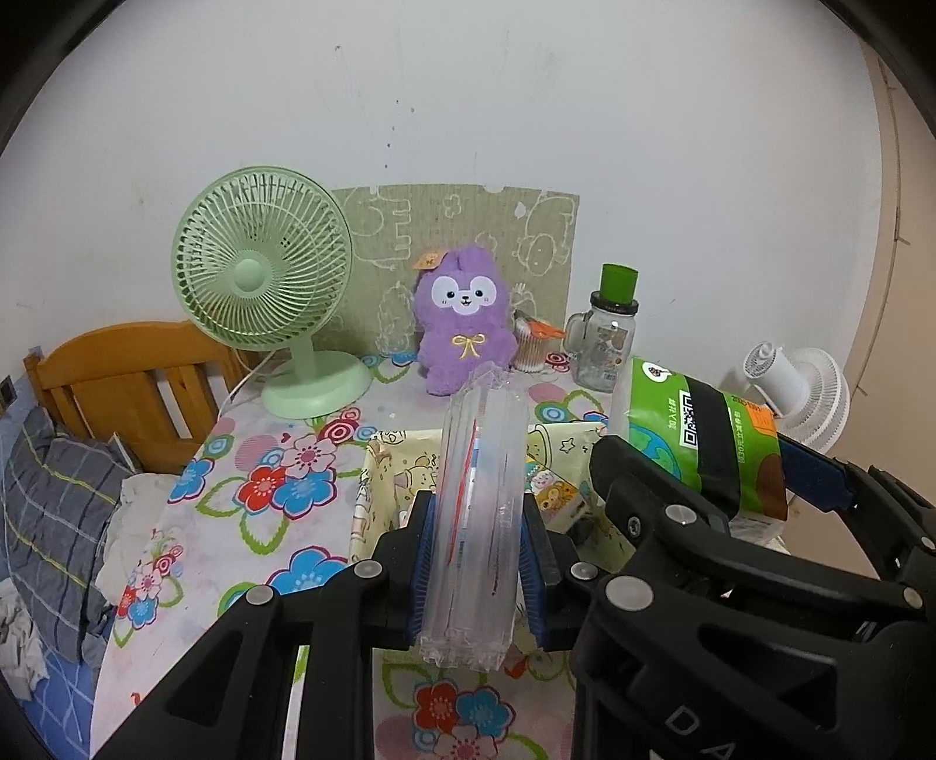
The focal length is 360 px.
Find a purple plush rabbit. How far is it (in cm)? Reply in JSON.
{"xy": [463, 322], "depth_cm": 47.0}
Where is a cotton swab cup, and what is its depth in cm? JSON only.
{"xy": [533, 348], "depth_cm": 54.0}
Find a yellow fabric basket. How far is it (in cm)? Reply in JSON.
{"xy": [363, 503], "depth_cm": 21.5}
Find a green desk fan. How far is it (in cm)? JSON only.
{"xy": [264, 281], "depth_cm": 30.3}
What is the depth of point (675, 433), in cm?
10.4
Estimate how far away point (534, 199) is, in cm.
48.7
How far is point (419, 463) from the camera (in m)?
0.285
